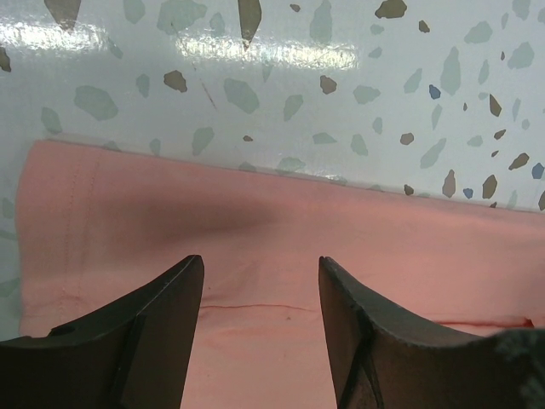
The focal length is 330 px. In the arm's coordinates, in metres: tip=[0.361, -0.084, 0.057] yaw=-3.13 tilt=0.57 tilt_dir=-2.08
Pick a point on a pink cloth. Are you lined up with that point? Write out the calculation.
Pink cloth: at (106, 219)
Where the gripper would land: (238, 224)
Gap right in the image: about -0.067 m
Gap up in the image: about 0.012 m
Image right, in the arm's axes = (cos(yaw), sin(yaw)) = (cos(-3.13), sin(-3.13)) = (-1.000, -0.012)
Image up, in the arm's axes = (-sin(yaw), cos(yaw)) = (0.012, -1.000)
Move = gap right * image right + gap up * image up = -0.067 * (-1.000, -0.012) + 0.012 * (0.012, -1.000) = (0.067, -0.011) m
New position = tip + move = (0.361, -0.084) + (0.067, -0.011) = (0.428, -0.095) m
Distance to move = sqrt(0.067^2 + (-0.011)^2) = 0.068 m
Lined up (within 0.02 m)? 0.068 >= 0.02, so no
